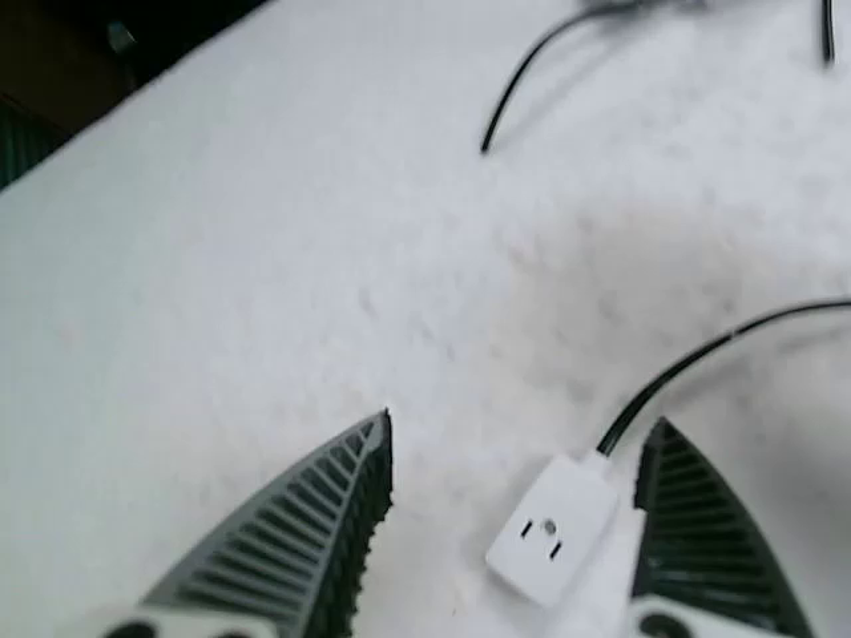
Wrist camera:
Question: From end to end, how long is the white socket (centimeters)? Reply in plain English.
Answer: Looks like 5.4 cm.

